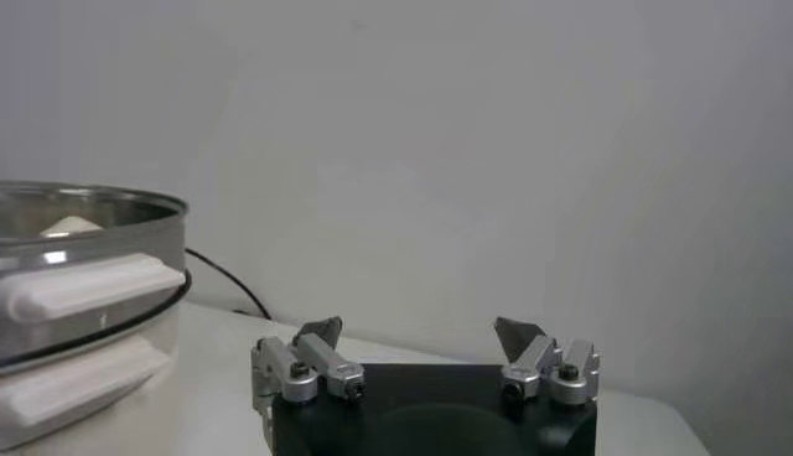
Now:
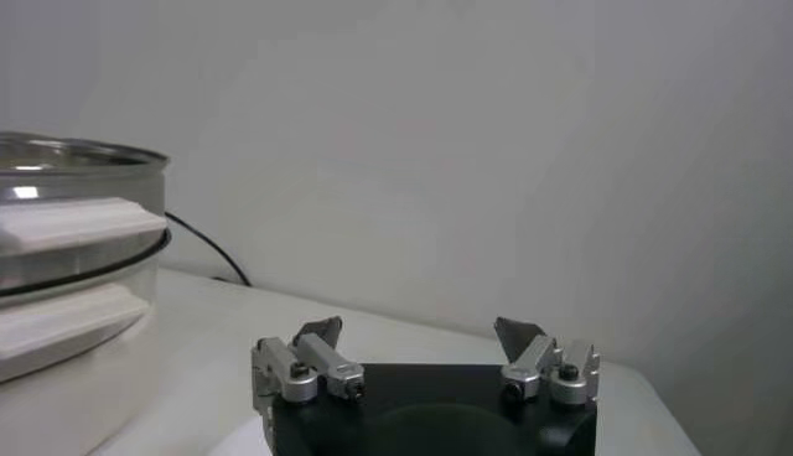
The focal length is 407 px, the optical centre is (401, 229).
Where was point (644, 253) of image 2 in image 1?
[672, 283]
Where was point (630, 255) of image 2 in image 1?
[656, 286]
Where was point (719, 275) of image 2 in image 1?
[754, 306]
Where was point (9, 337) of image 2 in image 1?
[34, 403]
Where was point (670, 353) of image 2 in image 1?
[706, 388]
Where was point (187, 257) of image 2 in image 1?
[209, 291]
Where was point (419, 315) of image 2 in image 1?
[439, 348]
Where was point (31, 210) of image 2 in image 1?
[57, 275]
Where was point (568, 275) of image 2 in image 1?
[592, 306]
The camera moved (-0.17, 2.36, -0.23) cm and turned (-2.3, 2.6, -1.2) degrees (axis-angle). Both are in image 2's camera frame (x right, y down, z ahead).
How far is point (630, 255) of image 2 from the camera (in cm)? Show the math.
Same point in image 1: (656, 286)
Lens distortion: small
Without the rotation = (656, 286) rotated by (2.3, -2.6, 1.2) degrees = (629, 273)
Shift in y = 273 − 255 = 18 px
Pixels from centre = 273 − 229 = 44 px
Depth = (focal length × move down − pixels from centre × move ahead) ÷ shift = (407 × 2.36 − 44 × (-0.23)) ÷ 18 = (960.52 − (-10.12)) ÷ 18 = 970.64 ÷ 18 = 53.9 cm
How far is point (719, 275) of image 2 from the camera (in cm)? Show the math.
Same point in image 1: (754, 306)
Lens distortion: small
Without the rotation = (754, 306) rotated by (2.3, -2.6, 1.2) degrees = (719, 294)
Shift in y = 294 − 275 = 19 px
Pixels from centre = 294 − 229 = 65 px
Depth = (focal length × move down − pixels from centre × move ahead) ÷ shift = (407 × 2.36 − 65 × (-0.23)) ÷ 19 = (960.52 − (-14.95)) ÷ 19 = 975.47 ÷ 19 = 51.3 cm
